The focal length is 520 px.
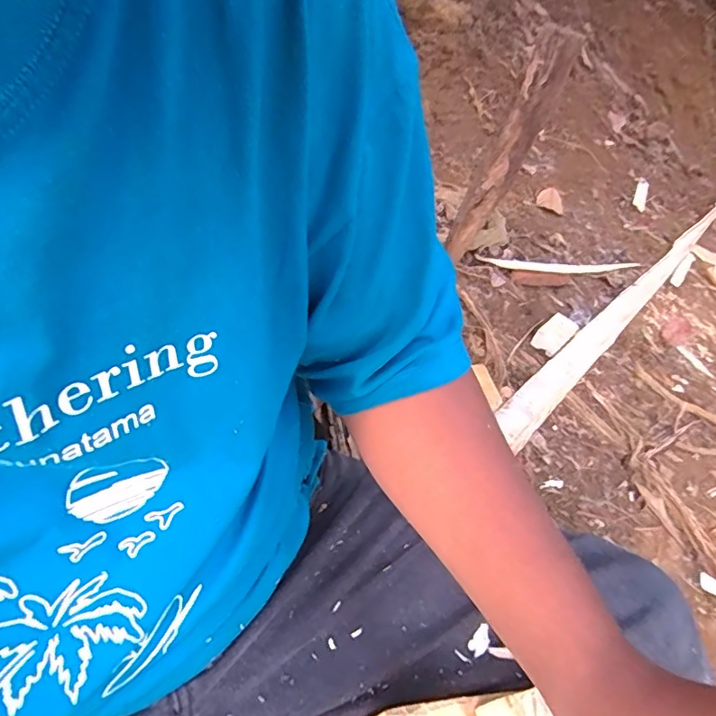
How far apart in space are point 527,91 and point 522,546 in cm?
64.4

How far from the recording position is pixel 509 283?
976 millimetres

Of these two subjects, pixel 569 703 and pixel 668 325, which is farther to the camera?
pixel 668 325

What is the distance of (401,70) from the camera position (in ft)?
0.751

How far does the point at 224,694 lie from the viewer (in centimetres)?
31.5

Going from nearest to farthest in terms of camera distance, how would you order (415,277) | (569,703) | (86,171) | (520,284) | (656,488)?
(86,171)
(569,703)
(415,277)
(656,488)
(520,284)

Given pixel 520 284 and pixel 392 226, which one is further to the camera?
pixel 520 284

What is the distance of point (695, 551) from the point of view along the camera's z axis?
0.718m

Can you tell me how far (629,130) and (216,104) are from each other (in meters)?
2.079

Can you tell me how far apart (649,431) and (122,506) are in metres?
0.815

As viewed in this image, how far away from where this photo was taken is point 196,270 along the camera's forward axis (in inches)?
7.72

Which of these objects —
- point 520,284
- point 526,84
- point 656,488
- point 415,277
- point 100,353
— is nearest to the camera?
point 100,353

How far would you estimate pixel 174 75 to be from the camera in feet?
0.544

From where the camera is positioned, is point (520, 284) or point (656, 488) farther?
point (520, 284)

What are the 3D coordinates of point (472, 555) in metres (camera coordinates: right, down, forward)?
(0.058, 0.100, 0.264)

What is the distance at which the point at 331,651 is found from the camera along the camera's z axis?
35.8 centimetres

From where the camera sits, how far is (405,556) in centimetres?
39.9

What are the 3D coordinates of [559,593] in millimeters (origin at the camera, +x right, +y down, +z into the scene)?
(92, 107, 237)

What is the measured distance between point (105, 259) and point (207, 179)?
0.146 feet

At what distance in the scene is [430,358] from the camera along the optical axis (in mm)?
313

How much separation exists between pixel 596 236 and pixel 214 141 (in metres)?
1.251

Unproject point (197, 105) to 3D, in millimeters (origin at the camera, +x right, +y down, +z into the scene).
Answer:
(-53, -84, 172)

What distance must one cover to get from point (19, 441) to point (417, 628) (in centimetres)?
30.2
